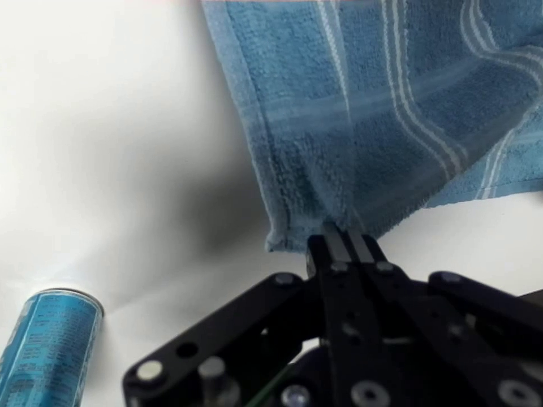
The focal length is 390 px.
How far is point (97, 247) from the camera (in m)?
0.310
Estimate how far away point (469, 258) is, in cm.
37.3
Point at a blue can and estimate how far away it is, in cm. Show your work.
Position in the image: (48, 345)
Edge pixels: (7, 343), (88, 364)
Size in pixels = sqrt((88 - 7)**2 + (364 - 343)**2) = 84 px
Actual size ~ 6.2 cm
Distance from the camera = focal length * actual size / size in pixels = 390 * 6.2 / 84 = 28.8 cm
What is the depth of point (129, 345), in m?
0.399
